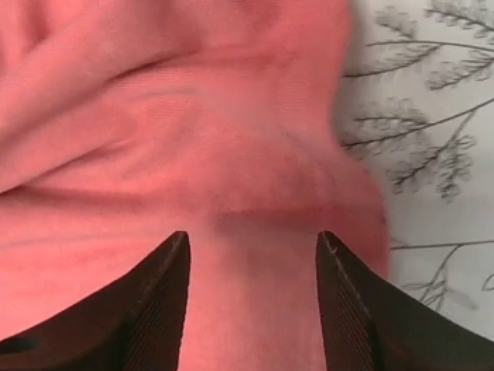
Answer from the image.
To reach the cloth at <80, 34>, the hand has to go left.
Counting only the direction the gripper points, the cloth at <80, 34> is ahead of the jaw tips by 50mm.
